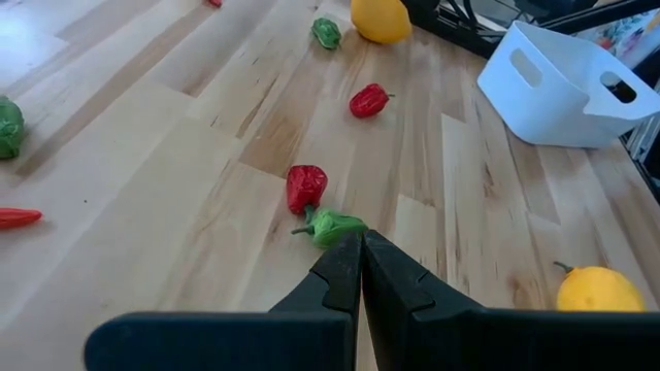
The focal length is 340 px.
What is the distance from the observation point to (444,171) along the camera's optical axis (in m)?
0.315

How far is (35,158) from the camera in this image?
0.191 m

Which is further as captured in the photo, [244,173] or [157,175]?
[244,173]

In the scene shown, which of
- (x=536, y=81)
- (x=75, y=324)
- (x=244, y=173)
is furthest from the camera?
(x=536, y=81)

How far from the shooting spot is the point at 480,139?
0.369 meters

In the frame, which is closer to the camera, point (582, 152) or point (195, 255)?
point (195, 255)

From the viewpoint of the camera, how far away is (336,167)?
269mm

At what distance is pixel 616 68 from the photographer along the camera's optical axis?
0.458 meters

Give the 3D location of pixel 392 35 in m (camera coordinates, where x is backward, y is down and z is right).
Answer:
(-0.401, -0.185, 0.073)

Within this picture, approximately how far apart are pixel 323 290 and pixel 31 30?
1.041 feet

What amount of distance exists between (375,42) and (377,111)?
0.149 meters

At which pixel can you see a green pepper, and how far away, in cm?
(332, 227), 20.9 cm

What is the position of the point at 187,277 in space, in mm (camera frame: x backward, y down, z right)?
(-181, 49, -79)

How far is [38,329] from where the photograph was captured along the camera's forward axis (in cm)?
14.7

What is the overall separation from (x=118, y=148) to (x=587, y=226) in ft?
1.397

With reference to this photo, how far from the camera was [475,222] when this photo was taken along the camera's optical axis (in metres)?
0.287

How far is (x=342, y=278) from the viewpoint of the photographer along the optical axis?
70 mm

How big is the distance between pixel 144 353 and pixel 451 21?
576mm
